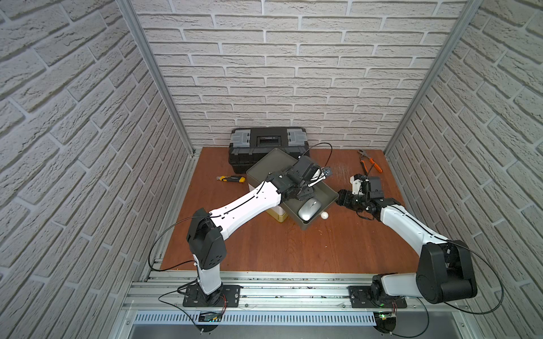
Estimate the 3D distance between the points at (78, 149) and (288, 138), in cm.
77.5
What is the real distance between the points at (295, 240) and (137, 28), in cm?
102.7
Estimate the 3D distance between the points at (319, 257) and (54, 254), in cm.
81.8
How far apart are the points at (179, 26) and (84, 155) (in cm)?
56.7
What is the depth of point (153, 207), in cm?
90.0
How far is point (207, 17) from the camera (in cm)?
74.5
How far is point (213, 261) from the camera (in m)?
0.48
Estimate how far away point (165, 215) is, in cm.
100.5
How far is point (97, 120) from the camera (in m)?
0.61
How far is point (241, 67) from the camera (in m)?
0.89
